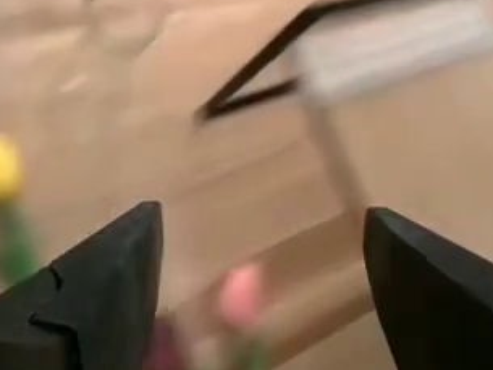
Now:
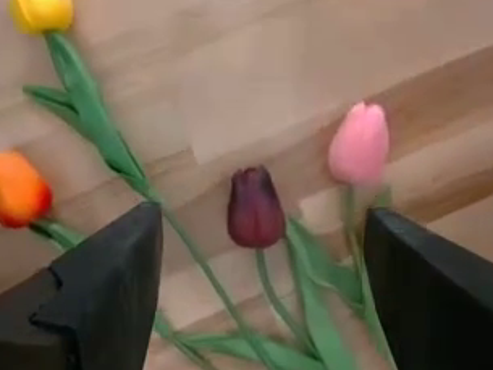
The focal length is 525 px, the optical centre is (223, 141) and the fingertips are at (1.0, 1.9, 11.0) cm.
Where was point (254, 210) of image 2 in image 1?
[163, 353]
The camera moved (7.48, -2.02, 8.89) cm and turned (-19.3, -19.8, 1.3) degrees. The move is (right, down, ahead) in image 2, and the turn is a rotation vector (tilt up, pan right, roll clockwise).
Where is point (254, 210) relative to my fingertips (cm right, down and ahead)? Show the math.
Match in image 1: (163, 353)
Lens distortion: small
Without the rotation = (163, 353) rotated by (19.3, 19.8, -1.3) degrees = (349, 166)
Shift in x = 349 - 254 = 95 px
Pixels from centre = 349 - 223 = 126 px
Depth = (focal length * move right - pixels from centre * move ahead) / shift = (525 * 7.48 - 126 * 8.89) / 95 = (3927 - 1120.14) / 95 = 2806.86 / 95 = 29.5 cm
Right of the camera = (x - centre x) * depth / focal length = (254 - 223) * 29.5 / 525 = 1.7 cm
Down from the camera = (y - centre y) * depth / focal length = (210 - 141) * 29.5 / 525 = 3.9 cm
Offset = (right, down, depth) - fingertips = (1.7, 3.9, 29.5) - (1.0, 1.9, 11.0) = (0.7, 2.0, 18.5) cm
If I closed now, would that point be between the fingertips? no
